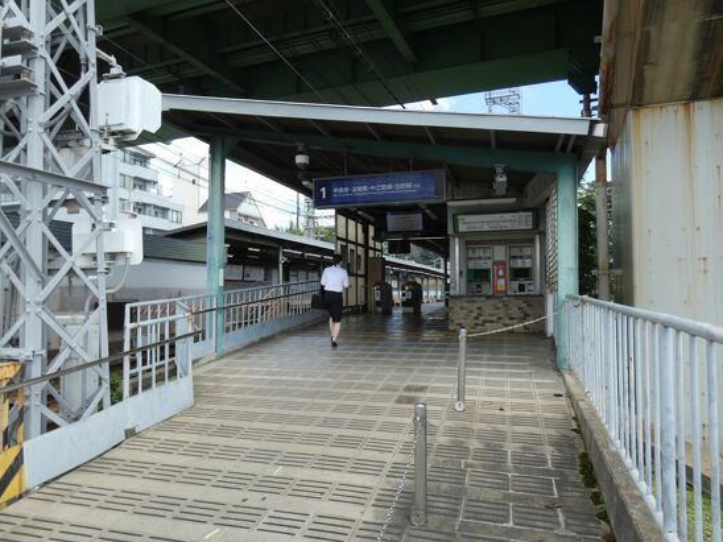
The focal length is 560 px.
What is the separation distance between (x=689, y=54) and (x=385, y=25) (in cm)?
506

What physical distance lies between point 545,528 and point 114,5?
883cm

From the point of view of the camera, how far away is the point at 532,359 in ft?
27.9

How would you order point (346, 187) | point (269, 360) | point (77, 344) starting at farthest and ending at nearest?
point (346, 187)
point (269, 360)
point (77, 344)

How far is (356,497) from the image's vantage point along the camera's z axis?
376cm

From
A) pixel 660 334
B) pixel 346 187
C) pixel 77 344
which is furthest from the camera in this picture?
pixel 346 187

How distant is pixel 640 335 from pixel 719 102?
11.4 ft

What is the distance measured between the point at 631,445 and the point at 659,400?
31.8 inches

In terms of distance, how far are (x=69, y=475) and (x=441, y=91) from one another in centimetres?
1014

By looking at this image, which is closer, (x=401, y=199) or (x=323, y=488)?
(x=323, y=488)

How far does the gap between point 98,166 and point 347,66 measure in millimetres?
6870

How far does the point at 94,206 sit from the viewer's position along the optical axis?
5.24 meters

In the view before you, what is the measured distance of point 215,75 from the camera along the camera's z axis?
10.7 metres

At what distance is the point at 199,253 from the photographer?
54.3 feet

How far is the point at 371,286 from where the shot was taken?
755 inches

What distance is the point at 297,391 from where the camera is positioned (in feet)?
21.9

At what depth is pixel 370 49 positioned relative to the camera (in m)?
10.6

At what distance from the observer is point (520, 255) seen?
531 inches

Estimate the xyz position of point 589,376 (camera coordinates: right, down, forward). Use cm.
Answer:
(207, 96, 511)

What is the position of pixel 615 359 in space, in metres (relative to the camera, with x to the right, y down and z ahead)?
(1.69, 0.59, 3.75)

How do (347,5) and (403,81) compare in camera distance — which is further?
(403,81)

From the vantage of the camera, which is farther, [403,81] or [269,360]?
[403,81]

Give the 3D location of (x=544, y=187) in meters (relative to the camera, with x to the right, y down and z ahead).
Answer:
(3.55, -1.62, 10.91)
